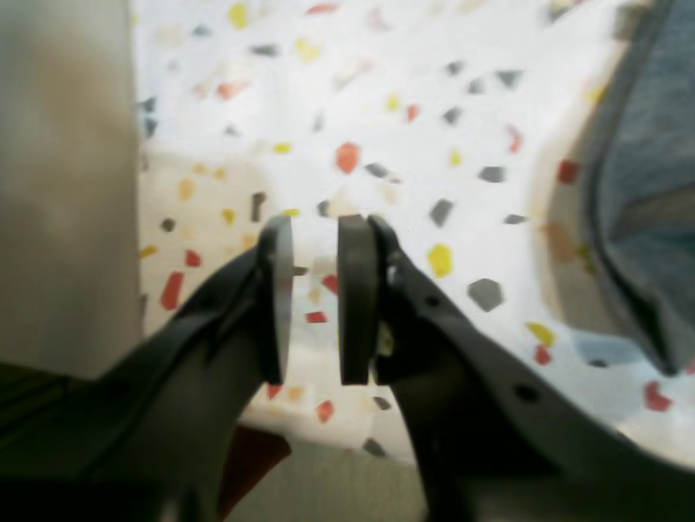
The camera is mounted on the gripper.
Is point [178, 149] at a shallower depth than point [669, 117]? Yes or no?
no

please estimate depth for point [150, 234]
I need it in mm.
197 millimeters

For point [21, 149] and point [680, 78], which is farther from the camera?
point [21, 149]

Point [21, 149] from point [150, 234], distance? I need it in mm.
106 millimeters

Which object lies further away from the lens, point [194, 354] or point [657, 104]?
point [657, 104]

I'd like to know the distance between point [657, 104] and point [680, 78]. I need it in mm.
12 millimeters

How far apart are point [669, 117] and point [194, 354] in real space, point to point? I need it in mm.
171 millimeters

